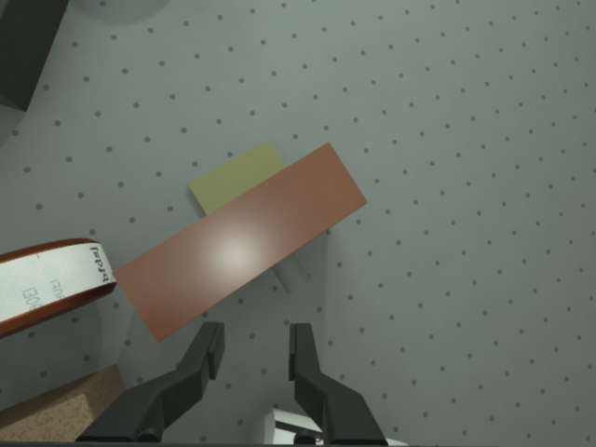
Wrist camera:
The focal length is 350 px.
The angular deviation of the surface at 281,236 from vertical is 90 deg.
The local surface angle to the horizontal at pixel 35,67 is 90 deg.
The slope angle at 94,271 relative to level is 72 deg.
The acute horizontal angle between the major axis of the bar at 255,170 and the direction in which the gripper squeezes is 33 deg.
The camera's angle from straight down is 12 deg.
